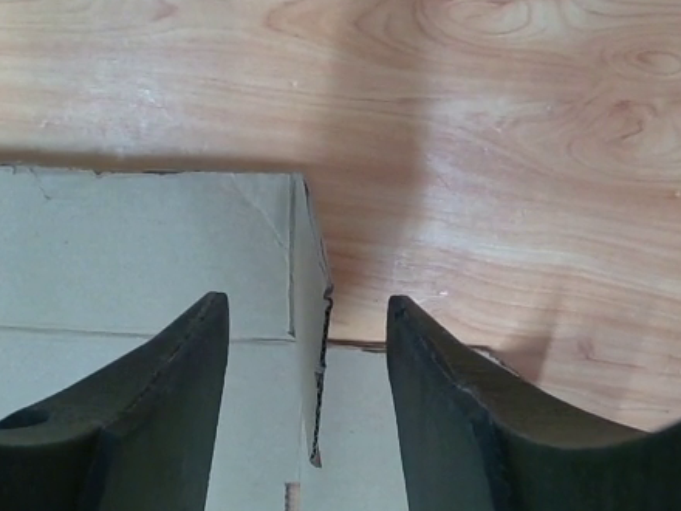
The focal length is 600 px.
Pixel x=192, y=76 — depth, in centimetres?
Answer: ~16.7cm
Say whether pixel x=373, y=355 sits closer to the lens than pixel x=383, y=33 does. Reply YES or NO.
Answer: NO
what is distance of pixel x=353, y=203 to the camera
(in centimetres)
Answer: ~18.3cm
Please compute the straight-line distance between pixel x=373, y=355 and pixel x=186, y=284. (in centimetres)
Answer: ~6.7cm
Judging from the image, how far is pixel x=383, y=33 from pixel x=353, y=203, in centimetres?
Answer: ~5.0cm
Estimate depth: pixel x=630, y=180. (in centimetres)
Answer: ~18.2cm
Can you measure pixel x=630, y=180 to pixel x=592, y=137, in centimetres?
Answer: ~1.9cm
